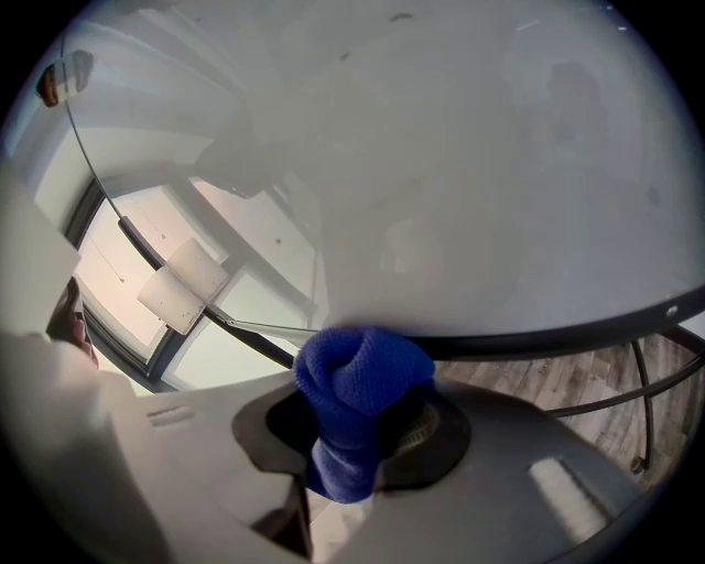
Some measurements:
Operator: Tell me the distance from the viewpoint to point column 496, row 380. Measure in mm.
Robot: 569 mm
